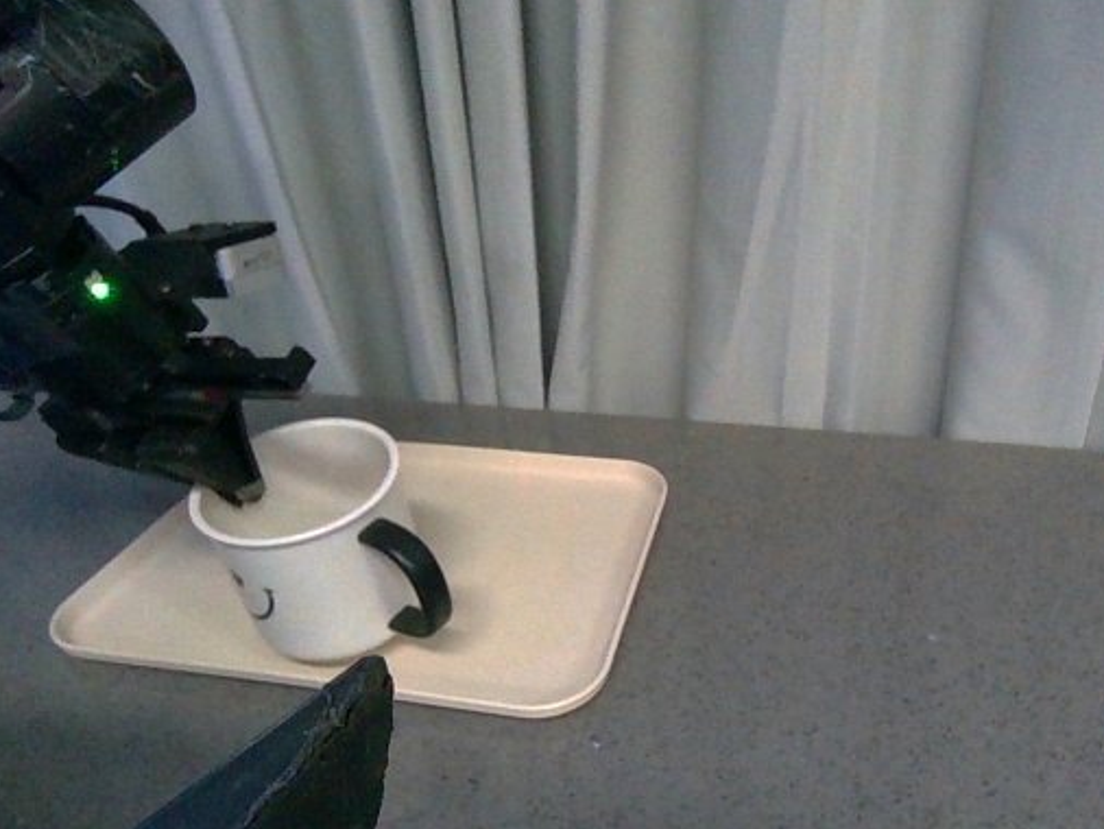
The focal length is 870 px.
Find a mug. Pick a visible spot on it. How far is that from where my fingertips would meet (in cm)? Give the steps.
Where the fingertips would meet: at (749, 687), depth ≈ 10.0 cm
Mug: at (334, 574), depth ≈ 40.6 cm
Ahead = object depth - fingertip depth = 40.6 - 10.0 = 30.6 cm
Right of the fingertips ≈ -17.0 cm
Down from the fingertips ≈ 1.6 cm
Total distance = √(ahead² + right² + down²) = √(30.6² + (-17.0)² + 1.6²) = 35.0 cm
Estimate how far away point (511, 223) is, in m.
0.606
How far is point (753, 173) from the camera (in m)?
0.536
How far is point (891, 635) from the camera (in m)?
0.465
